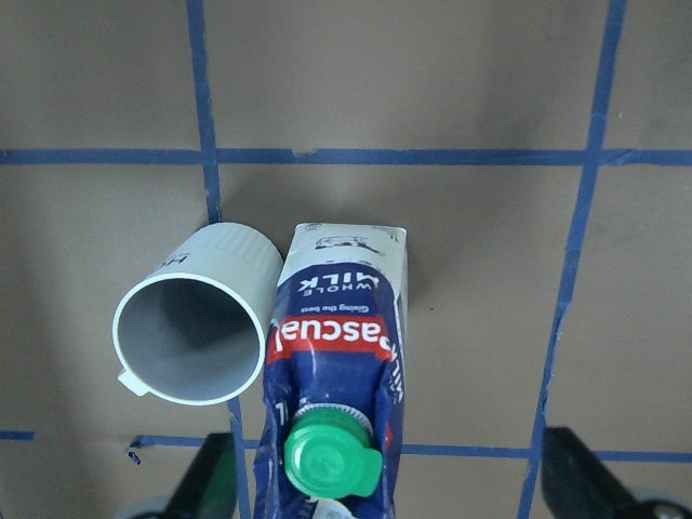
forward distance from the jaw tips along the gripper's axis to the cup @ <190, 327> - 18.6 cm
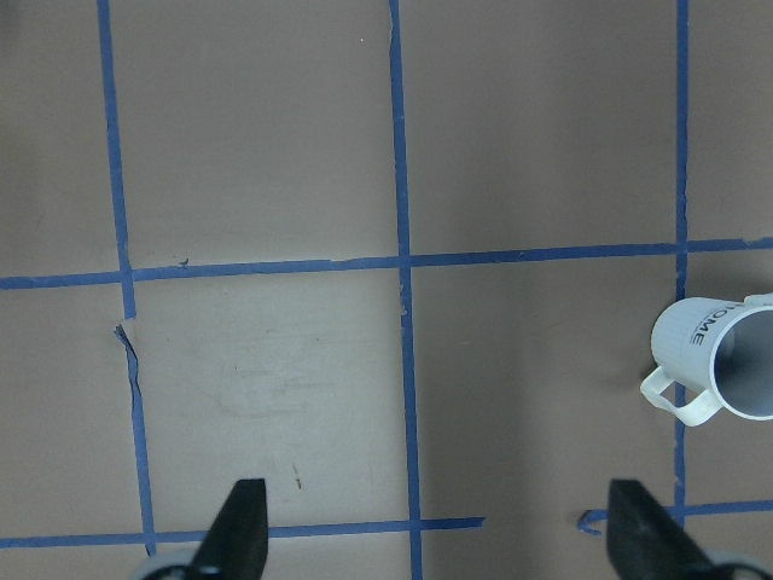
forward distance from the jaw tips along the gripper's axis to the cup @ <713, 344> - 23.9 cm
